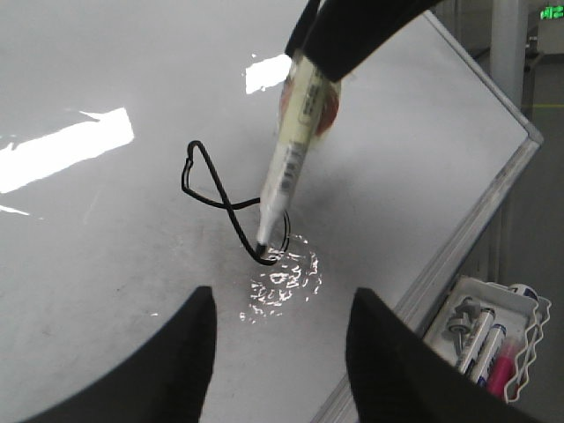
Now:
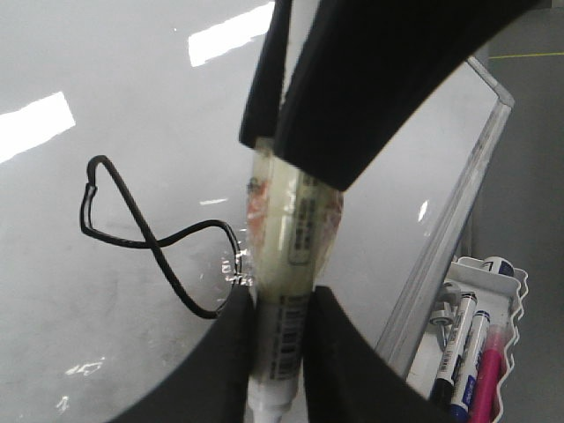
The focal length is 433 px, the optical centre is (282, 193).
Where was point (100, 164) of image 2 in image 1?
[196, 146]
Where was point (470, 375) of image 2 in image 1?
[481, 376]
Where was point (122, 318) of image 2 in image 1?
[205, 251]
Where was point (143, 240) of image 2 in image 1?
[221, 202]
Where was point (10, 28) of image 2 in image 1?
[137, 45]
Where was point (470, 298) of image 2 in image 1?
[488, 312]
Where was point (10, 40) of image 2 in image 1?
[137, 53]
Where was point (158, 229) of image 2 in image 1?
[232, 197]
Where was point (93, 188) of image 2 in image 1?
[191, 161]
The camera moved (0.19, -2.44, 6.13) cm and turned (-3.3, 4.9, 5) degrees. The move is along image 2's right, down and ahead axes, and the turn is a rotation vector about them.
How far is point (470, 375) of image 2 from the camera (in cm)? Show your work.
Match in image 1: (481, 376)
Lens distortion: small
Corrected for the turn = (481, 376) rotated by (3.3, -4.9, -5) degrees = (447, 326)
Disparity in y = 326 - 375 = -49 px
Pixels from centre = 326 - 193 = 133 px
Depth = (focal length * move down - pixels from centre * move ahead) / disparity = (433 * (-2.44) - 133 * 6.13) / (-49) = (-1056.52 - 815.29) / (-49) = -1871.81 / (-49) = 38.2 cm
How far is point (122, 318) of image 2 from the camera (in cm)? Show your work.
Match in image 1: (205, 251)
Lens distortion: small
Corrected for the turn = (205, 251) rotated by (3.3, -4.9, -5) degrees = (171, 235)
Disparity in y = 235 - 318 = -83 px
Pixels from centre = 235 - 193 = 42 px
Depth = (focal length * move down - pixels from centre * move ahead) / disparity = (433 * (-2.44) - 42 * 6.13) / (-83) = (-1056.52 - 257.46) / (-83) = -1313.98 / (-83) = 15.8 cm
